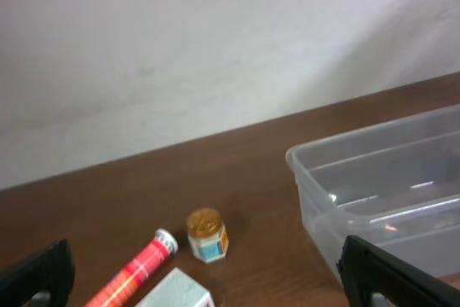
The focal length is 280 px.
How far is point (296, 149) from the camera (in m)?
0.302
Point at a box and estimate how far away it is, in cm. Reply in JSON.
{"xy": [389, 175], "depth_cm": 33.4}
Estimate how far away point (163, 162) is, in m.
0.571
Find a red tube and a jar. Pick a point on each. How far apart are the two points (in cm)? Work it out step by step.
Red tube: at (118, 290), depth ~ 27.9 cm
Jar: at (207, 234), depth ~ 29.7 cm
Offset in the image plane ~ 10.4 cm
Depth offset = 29.7 - 27.9 = 1.8 cm
Distance = sqrt(offset in the image plane**2 + depth offset**2) = sqrt(10.4**2 + 1.8**2) = 10.6 cm
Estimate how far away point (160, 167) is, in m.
0.554
